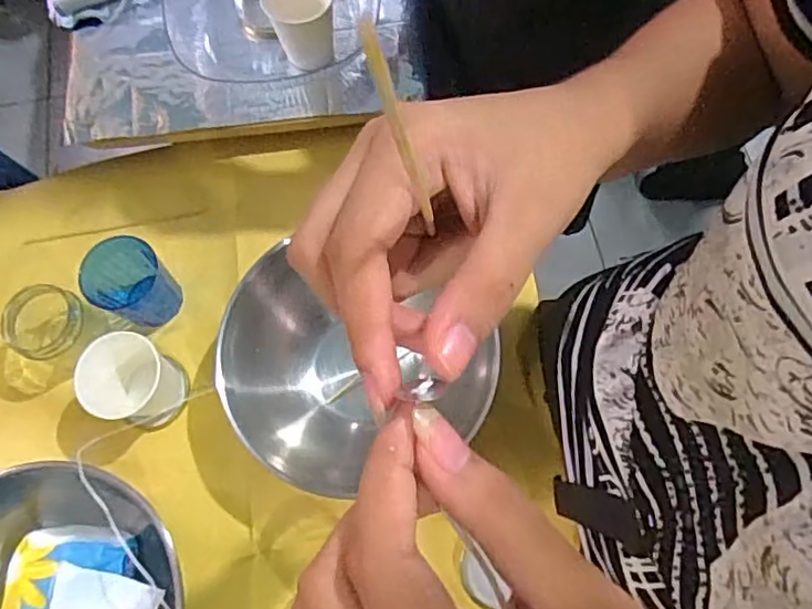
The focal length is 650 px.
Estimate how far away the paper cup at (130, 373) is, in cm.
60.5
